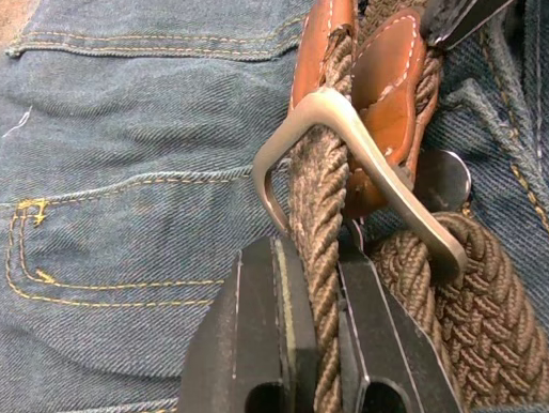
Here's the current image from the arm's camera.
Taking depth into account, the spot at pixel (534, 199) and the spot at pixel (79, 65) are 20 cm apart.
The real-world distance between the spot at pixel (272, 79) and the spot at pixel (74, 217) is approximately 9 cm.
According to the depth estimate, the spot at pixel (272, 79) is 15 cm from the camera.
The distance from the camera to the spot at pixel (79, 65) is 20 cm.
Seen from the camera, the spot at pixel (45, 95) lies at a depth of 20 cm.
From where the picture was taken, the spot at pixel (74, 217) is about 15 cm away.
